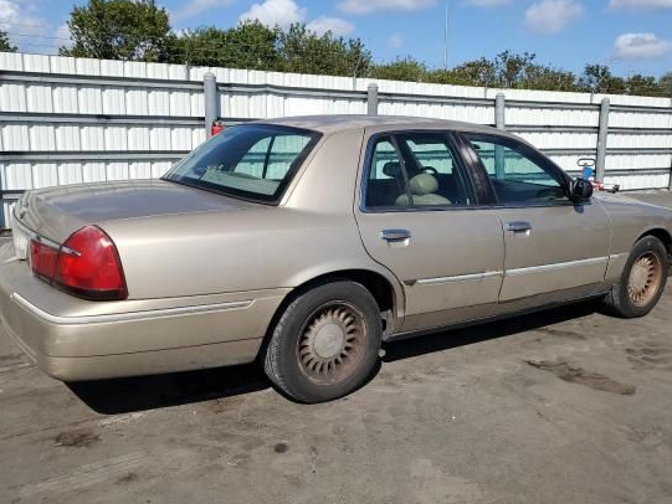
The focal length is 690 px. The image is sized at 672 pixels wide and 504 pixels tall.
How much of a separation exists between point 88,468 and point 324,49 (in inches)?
1273

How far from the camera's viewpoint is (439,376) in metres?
4.30

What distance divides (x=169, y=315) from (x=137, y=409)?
836 millimetres

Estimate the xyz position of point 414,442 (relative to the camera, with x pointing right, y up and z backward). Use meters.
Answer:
(0.39, -0.95, -3.42)

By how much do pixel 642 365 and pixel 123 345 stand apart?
11.1ft

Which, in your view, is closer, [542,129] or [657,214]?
[657,214]

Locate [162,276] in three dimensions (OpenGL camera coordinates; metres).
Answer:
(-0.79, -0.11, -3.13)

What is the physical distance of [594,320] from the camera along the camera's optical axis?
561cm

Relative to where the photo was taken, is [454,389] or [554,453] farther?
[454,389]

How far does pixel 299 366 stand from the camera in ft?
12.2

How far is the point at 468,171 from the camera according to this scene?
4.37 m

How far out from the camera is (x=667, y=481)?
10.2ft

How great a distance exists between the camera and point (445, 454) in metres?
3.30

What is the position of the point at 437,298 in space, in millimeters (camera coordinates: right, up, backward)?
(606, -278, -4125)

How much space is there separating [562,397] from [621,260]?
5.60 ft

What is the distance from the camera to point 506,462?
10.6 feet

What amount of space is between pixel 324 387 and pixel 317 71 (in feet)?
81.4

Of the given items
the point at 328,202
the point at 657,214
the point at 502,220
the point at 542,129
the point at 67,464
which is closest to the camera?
the point at 67,464

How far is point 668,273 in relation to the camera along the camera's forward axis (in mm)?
5805

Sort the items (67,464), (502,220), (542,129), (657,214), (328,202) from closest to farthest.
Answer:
(67,464), (328,202), (502,220), (657,214), (542,129)

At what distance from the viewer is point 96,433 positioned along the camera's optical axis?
11.2 ft

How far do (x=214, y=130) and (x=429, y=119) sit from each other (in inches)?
237

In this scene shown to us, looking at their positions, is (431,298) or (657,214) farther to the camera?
(657,214)
